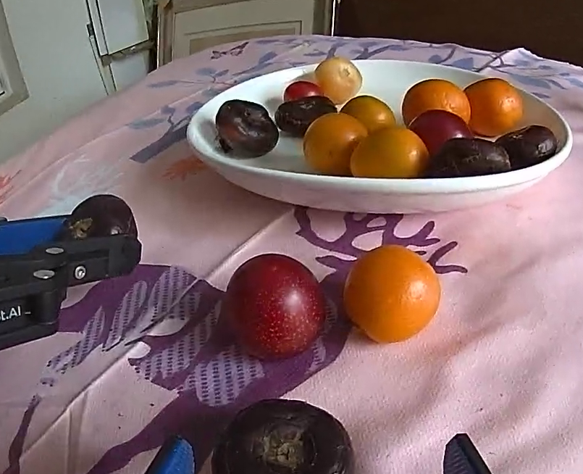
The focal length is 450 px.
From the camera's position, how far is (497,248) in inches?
8.12

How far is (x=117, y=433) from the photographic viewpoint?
14.9 centimetres

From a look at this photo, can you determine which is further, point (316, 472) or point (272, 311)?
point (272, 311)

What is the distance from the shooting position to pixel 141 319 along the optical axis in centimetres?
19.9

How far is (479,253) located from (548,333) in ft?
0.19

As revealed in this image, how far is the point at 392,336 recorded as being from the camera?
15.7 centimetres

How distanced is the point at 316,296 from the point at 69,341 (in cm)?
12.4

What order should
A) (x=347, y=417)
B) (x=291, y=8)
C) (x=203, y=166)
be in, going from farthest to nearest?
(x=291, y=8), (x=203, y=166), (x=347, y=417)

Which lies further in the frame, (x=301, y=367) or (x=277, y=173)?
(x=277, y=173)

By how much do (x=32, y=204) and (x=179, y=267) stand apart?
0.19 metres

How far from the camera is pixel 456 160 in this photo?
19.8cm

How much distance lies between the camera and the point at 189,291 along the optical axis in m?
0.21

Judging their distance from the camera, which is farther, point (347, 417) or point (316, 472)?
point (347, 417)

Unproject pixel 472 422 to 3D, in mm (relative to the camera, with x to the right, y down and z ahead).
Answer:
(62, 62, 135)

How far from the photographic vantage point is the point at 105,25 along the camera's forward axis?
4.256 feet

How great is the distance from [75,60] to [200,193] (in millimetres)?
1295

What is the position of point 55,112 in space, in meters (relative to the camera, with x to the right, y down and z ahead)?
(-0.742, -0.426, 1.245)

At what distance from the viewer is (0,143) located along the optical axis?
1.10m

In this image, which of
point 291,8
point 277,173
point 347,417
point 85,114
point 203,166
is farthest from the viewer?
point 291,8

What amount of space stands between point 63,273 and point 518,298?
0.18 meters

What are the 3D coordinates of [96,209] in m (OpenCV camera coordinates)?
(-0.091, -0.016, 0.197)

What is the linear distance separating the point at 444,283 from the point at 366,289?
5.2 cm

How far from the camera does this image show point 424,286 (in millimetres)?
155
